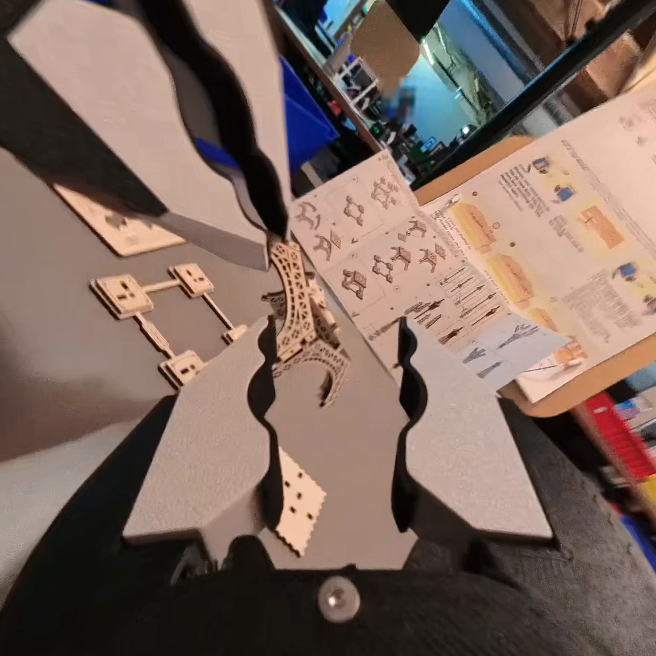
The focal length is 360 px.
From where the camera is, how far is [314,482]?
0.23 meters

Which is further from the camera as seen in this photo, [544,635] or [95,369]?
[95,369]

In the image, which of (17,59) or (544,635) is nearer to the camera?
(544,635)

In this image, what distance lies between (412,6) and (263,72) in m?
2.02

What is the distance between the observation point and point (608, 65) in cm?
499.0

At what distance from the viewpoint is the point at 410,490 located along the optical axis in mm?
68

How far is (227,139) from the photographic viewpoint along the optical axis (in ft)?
0.41

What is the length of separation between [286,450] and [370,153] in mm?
1974

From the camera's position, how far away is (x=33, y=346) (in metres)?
0.17

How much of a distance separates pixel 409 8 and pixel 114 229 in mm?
1967

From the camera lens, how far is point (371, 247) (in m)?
0.45

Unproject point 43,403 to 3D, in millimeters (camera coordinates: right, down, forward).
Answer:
(-121, 33, 155)

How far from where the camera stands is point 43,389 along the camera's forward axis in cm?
15.8

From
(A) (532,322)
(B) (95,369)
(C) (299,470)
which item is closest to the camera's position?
(B) (95,369)

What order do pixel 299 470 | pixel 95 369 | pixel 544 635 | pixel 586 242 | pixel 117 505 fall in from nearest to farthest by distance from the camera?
pixel 544 635, pixel 117 505, pixel 95 369, pixel 299 470, pixel 586 242

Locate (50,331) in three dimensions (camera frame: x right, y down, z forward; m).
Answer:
(-0.132, 0.003, 0.176)

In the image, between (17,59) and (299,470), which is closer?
(17,59)

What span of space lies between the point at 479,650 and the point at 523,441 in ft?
0.15

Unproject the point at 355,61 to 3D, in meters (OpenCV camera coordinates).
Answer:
(0.143, -1.285, 1.836)

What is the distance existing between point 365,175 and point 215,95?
14.94 inches

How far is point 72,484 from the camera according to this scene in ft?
0.47

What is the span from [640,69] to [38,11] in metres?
4.87

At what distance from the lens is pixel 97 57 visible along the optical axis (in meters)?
0.08
